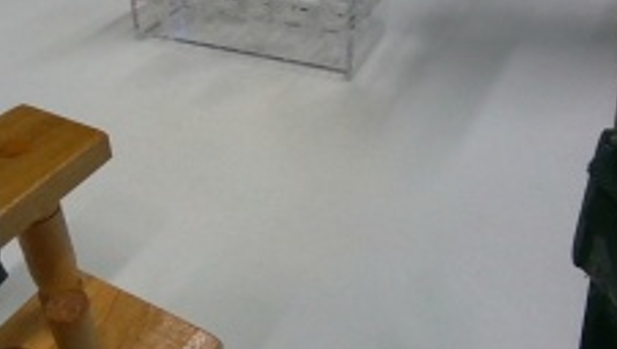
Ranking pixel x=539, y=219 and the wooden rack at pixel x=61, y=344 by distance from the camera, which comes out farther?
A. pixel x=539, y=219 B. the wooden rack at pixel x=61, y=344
A
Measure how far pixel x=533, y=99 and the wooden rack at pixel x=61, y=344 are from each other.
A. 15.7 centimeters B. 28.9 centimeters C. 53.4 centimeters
B
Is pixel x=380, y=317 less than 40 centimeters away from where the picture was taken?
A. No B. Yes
B
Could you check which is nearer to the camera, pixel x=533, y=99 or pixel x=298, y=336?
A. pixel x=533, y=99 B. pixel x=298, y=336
B
